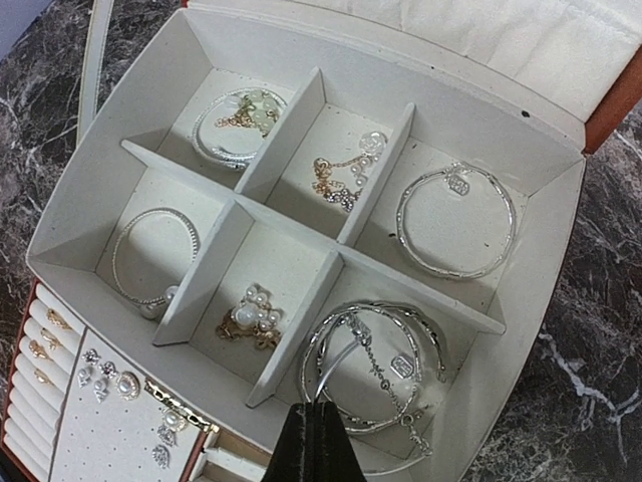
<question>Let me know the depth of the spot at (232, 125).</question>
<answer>196 millimetres.</answer>
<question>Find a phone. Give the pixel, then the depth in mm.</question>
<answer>Not visible.</answer>
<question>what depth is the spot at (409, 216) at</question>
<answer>174 millimetres.</answer>
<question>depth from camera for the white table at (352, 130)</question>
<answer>No white table visible.</answer>
